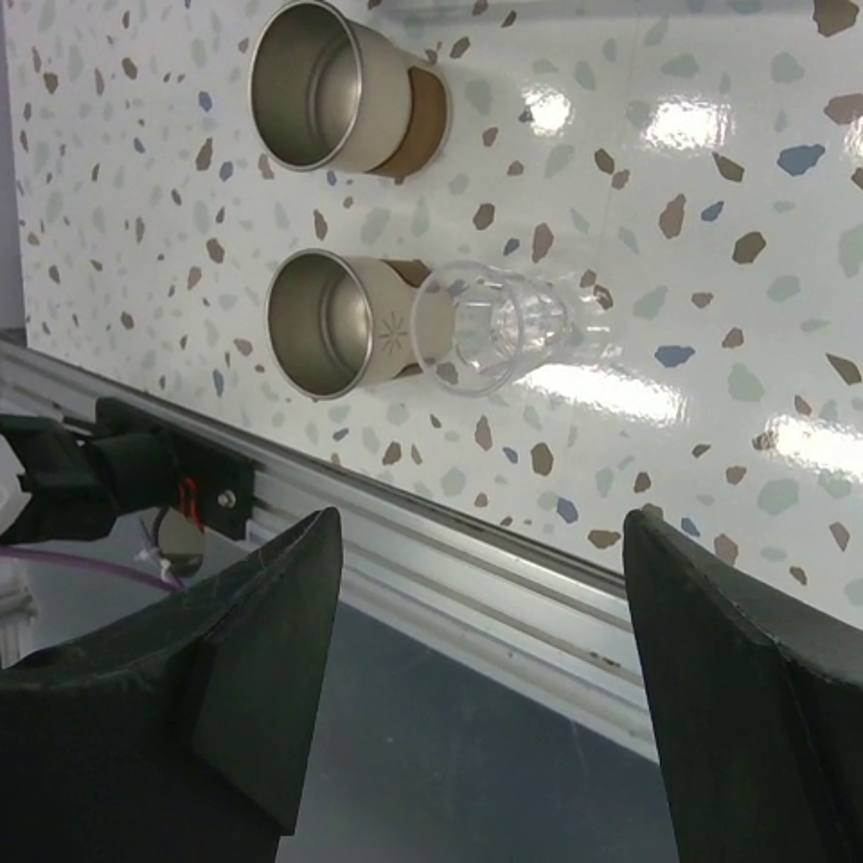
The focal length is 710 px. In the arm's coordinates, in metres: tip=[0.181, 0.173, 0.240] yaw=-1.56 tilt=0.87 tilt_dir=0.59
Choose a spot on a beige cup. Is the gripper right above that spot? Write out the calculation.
Beige cup: pixel (338, 99)
Where the gripper would land: (746, 409)
Error right in the image ≈ -0.221 m
Error up in the image ≈ 0.164 m
Image right, in the arm's axes = (cos(yaw), sin(yaw)) = (cos(-1.56), sin(-1.56)) = (0.011, -1.000)
Image up, in the arm's axes = (-sin(yaw), cos(yaw)) = (1.000, 0.011)
Move = error right × image right + error up × image up = -0.221 × (0.011, -1.000) + 0.164 × (1.000, 0.011) = (0.162, 0.223) m
New position = tip + move = (0.181, 0.173) + (0.162, 0.223) = (0.343, 0.396) m
Length of the move = √(0.162² + 0.223²) = 0.276 m
Lined up (within 0.02 m)? 0.276 ≥ 0.02, so no
